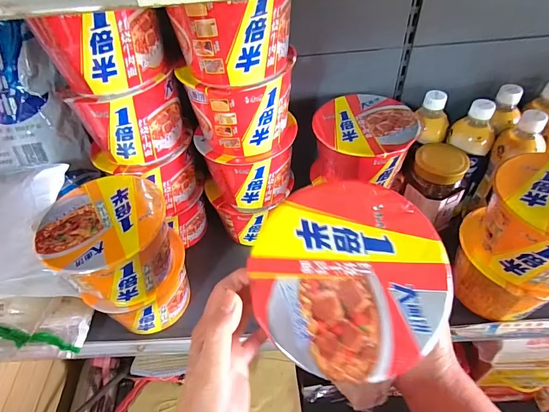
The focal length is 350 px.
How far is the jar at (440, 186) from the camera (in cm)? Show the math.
Edge pixels: (462, 150), (436, 229)
True size ≈ 12.6 cm
Size in the image = √((462 − 436)² + (229 − 150)²) = 83 px
Depth = focal length × true size ÷ size in the image = 350 × 12.6 ÷ 83 = 53.1 cm
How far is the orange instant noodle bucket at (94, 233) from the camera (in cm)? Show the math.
Edge pixels: (34, 242), (169, 242)
True size ≈ 16.5 cm
Size in the image = 169 − 34 = 135 px
Depth = focal length × true size ÷ size in the image = 350 × 16.5 ÷ 135 = 42.8 cm
